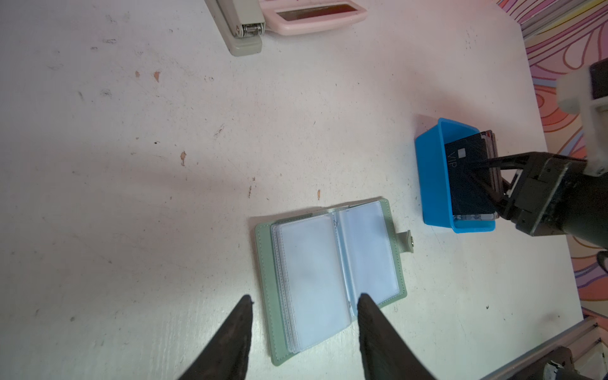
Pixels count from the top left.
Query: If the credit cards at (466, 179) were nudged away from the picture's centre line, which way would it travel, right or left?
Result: right
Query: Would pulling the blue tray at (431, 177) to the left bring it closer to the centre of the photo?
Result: yes
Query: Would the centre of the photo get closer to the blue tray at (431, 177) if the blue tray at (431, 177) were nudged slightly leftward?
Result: yes
